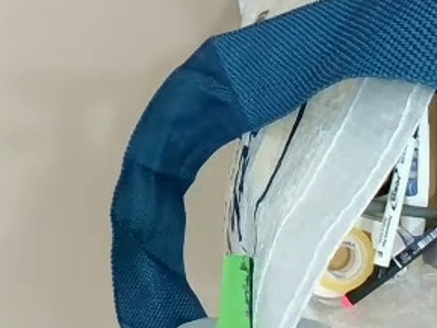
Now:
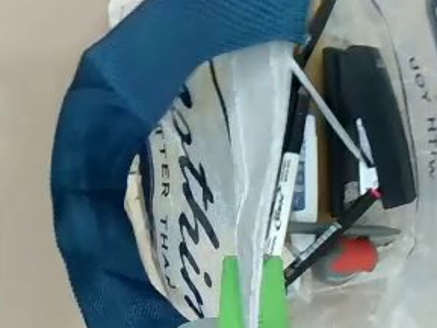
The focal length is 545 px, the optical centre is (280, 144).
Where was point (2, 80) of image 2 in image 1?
[129, 55]
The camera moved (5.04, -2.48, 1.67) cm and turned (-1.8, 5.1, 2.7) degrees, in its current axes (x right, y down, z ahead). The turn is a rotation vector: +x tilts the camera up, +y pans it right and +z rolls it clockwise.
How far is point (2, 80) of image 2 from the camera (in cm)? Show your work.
Match in image 1: (129, 55)
Lens distortion: too large to triangulate
Depth by eye ~ 34.7 cm
